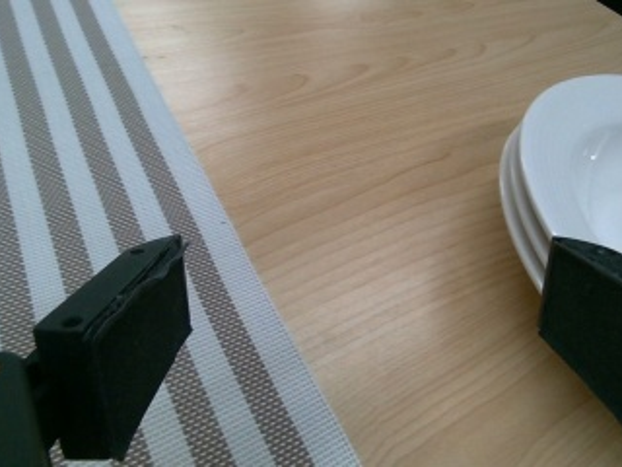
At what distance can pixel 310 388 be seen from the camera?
0.157 metres

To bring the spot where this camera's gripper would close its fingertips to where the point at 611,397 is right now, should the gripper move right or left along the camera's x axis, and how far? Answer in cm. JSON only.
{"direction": "right", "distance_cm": 4.0}

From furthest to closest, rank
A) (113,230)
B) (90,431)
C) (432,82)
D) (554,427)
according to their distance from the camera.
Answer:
(432,82)
(113,230)
(554,427)
(90,431)

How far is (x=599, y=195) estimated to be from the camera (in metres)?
0.206

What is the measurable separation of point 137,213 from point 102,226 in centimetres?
1.5

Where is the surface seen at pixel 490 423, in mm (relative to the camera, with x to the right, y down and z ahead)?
(69, 73, 159)

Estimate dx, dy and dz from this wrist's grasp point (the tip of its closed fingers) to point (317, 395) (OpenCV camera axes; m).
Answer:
(-0.011, 0.052, 0.042)

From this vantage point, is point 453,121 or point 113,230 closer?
point 113,230

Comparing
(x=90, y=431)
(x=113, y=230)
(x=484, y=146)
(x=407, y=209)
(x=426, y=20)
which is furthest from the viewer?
(x=426, y=20)

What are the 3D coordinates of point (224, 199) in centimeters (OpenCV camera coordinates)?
(-4.2, -1.6, 20.6)

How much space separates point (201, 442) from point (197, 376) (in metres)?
0.022

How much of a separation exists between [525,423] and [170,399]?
134 millimetres

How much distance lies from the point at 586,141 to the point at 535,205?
7.2 centimetres

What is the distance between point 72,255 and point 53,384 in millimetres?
128

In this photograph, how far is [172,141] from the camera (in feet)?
0.733

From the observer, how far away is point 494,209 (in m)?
0.227

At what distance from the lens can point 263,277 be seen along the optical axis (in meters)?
0.183

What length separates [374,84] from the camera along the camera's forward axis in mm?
283

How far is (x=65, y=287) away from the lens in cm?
16.7

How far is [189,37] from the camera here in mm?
284

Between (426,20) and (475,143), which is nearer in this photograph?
(475,143)

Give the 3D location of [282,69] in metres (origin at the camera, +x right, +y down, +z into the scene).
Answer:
(-0.018, -0.108, 0.278)

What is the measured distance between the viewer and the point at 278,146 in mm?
233

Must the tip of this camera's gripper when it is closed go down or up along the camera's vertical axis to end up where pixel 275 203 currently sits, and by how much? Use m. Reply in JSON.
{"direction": "up", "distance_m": 0.022}

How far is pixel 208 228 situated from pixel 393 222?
90 millimetres

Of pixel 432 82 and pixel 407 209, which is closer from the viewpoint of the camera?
pixel 407 209

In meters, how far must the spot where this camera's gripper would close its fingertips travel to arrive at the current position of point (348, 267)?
0.080
